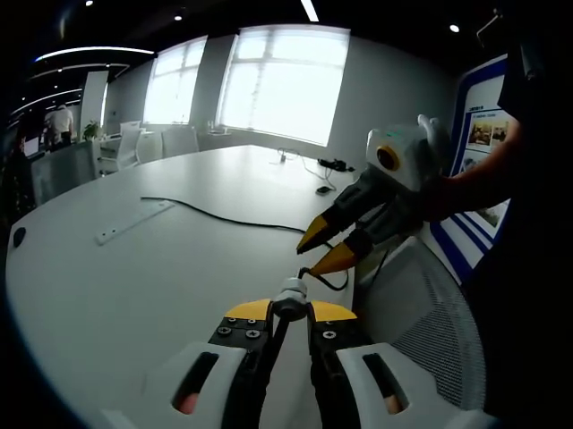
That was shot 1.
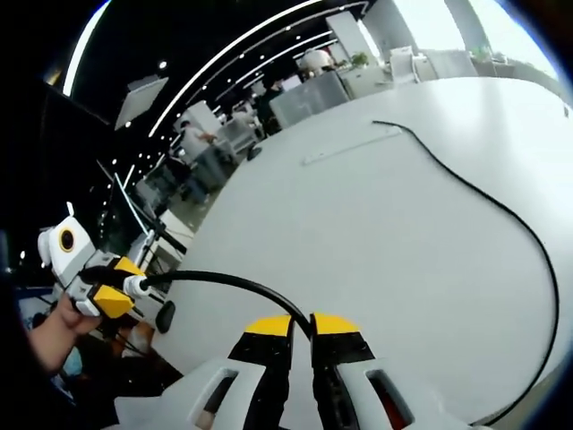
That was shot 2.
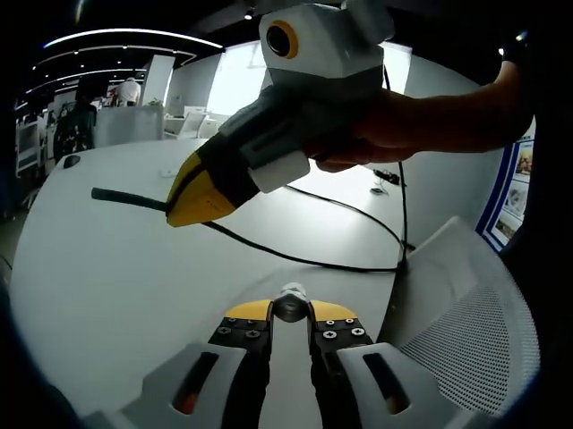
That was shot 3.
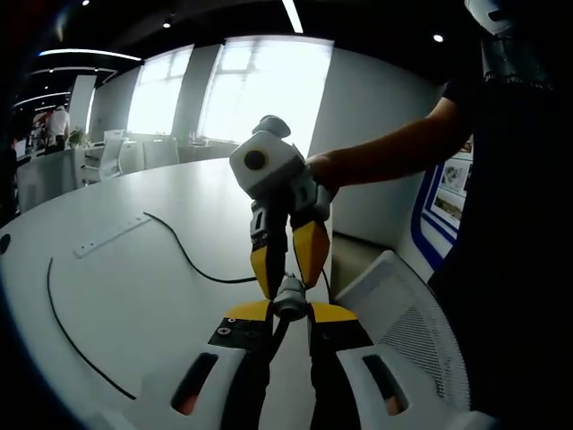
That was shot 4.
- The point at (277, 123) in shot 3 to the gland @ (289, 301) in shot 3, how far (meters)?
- 0.11m
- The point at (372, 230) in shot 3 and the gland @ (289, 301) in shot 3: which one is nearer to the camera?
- the gland @ (289, 301) in shot 3
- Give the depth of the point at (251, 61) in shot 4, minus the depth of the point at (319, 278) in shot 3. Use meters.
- 1.78m
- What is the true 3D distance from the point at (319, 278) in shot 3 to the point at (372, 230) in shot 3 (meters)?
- 0.28m
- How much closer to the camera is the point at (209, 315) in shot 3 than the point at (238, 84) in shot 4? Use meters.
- 2.05m
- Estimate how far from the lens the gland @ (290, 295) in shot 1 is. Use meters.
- 0.11m
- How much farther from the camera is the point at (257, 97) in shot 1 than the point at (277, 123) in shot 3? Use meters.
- 2.21m
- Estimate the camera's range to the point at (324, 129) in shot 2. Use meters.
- 0.69m
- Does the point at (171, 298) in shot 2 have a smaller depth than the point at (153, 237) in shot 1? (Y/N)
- N
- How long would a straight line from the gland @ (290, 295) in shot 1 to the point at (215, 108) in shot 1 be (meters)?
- 3.32m
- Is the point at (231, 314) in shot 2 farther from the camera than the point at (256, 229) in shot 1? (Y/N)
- N
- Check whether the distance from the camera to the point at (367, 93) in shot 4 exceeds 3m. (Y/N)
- N
